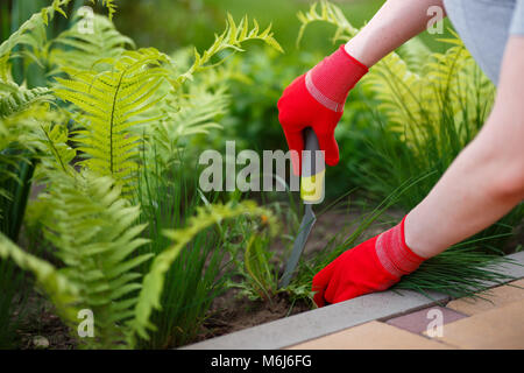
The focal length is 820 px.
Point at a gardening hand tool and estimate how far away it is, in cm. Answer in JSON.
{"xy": [307, 197], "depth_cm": 128.0}
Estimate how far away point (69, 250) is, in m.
0.98
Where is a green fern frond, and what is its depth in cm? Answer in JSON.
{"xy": [98, 248], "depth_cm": 99.8}
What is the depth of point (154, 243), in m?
1.11
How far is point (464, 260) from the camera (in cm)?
125.3
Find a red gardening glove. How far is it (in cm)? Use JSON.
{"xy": [318, 104], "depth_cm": 127.1}
